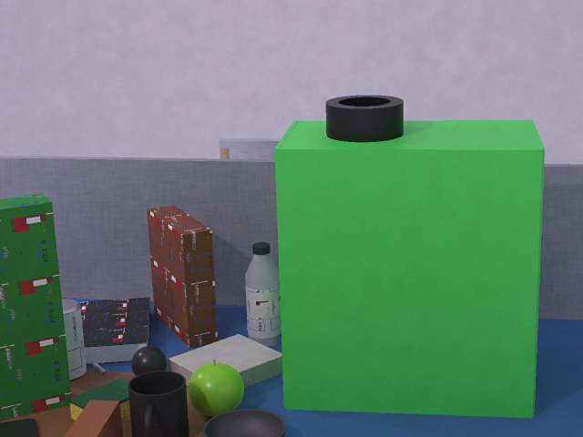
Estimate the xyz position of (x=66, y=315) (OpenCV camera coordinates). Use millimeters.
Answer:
(-354, 153, 1643)

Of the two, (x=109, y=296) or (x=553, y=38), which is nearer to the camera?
(x=109, y=296)

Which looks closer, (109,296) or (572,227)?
(572,227)

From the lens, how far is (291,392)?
155.3 centimetres

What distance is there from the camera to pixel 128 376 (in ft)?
5.542

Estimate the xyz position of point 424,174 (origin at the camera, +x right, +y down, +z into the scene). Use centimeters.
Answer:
(18.3, -6.1, 142.9)

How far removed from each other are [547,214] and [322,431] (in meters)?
0.642

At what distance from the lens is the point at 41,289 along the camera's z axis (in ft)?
5.020

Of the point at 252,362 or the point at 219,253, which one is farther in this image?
the point at 219,253

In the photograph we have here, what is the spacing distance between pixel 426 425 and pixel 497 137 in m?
0.424

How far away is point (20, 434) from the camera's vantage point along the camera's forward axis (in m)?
1.493

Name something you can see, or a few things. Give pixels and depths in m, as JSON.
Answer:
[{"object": "box", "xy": [234, 353], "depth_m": 1.688}]

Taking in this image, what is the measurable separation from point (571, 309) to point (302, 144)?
71.7cm

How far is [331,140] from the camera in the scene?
4.895ft

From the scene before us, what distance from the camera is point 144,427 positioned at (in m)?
1.404

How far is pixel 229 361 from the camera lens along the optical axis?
5.439 ft

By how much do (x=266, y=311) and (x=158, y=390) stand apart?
31.4 cm

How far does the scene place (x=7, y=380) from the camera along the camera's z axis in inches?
60.71
